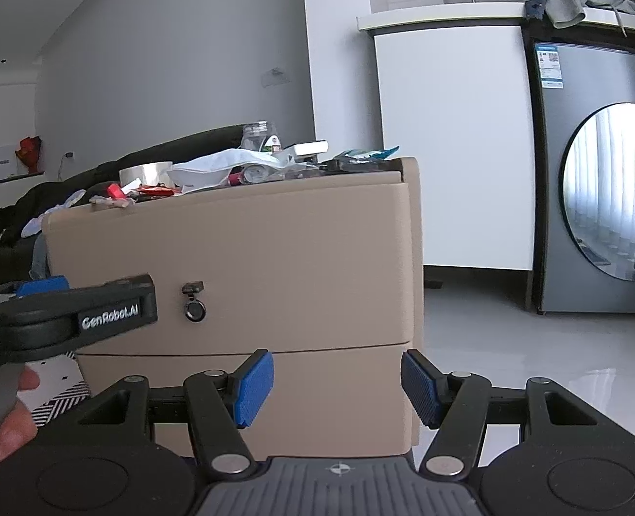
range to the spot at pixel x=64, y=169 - 286.2 centimetres
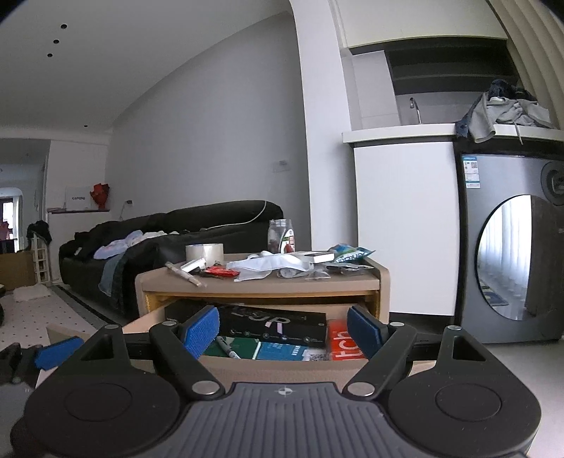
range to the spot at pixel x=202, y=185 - 231.6 centimetres
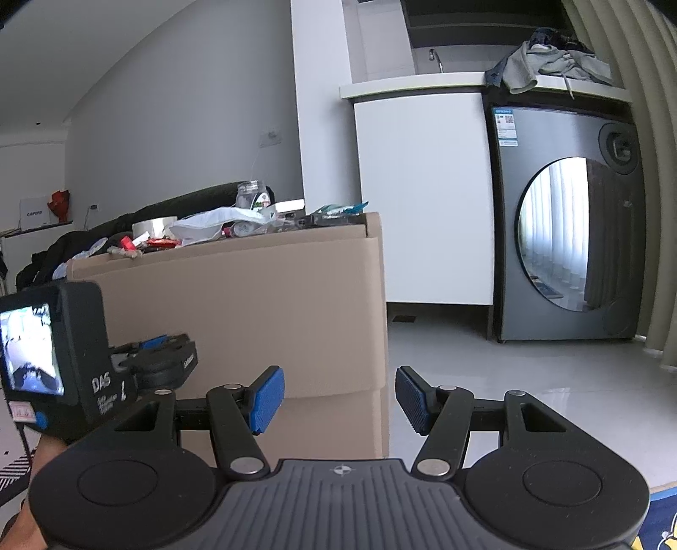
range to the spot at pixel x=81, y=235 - 174.5 centimetres
